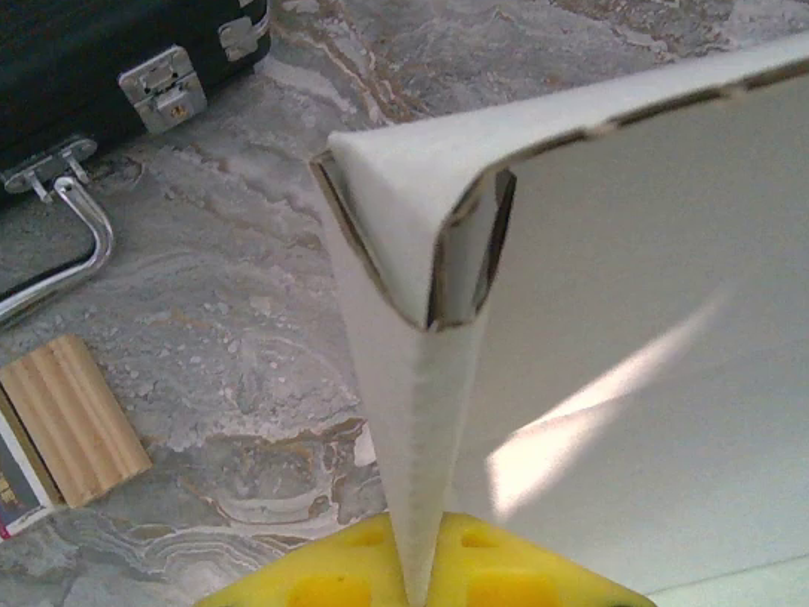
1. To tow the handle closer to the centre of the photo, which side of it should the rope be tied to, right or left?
Right.
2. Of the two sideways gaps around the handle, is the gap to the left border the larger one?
No.
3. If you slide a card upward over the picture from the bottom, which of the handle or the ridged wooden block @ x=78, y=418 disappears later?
The handle.
